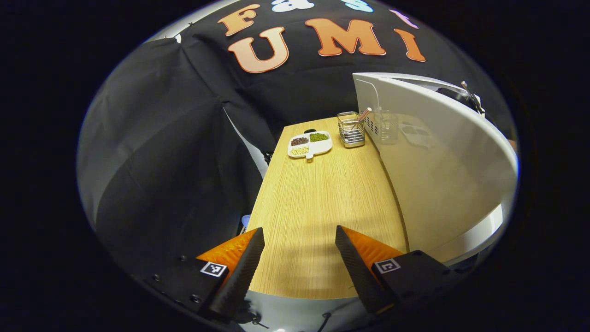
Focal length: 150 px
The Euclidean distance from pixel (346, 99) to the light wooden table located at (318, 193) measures six hundred thirty-eight millimetres.
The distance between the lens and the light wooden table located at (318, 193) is three hundred sixty-five millimetres.
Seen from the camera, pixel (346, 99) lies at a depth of six hundred eighty-nine millimetres.
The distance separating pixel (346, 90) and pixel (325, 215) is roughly seven hundred thirteen millimetres.
